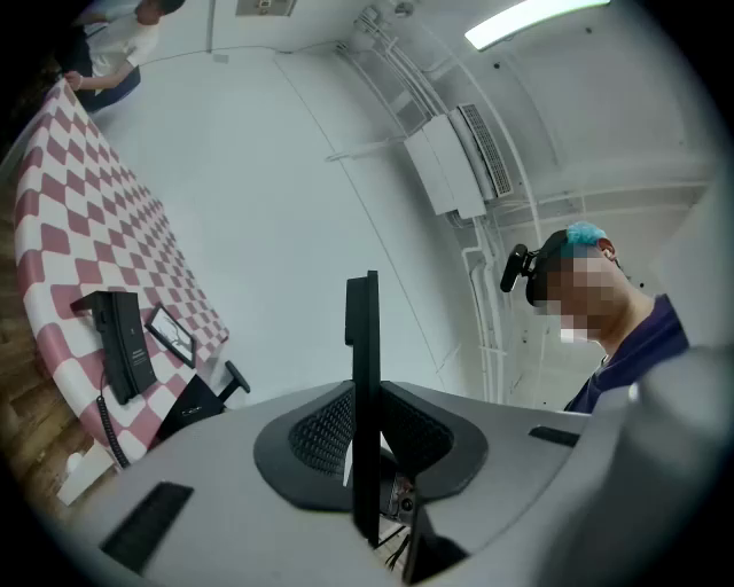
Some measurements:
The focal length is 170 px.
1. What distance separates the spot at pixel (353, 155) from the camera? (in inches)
52.6 in
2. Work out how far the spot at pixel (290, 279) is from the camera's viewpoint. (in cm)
111.5 cm
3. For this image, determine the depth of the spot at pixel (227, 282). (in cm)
90.8 cm
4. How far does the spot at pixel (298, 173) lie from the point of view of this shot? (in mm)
1101 mm
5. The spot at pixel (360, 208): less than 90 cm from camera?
no
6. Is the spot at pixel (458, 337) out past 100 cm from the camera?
yes
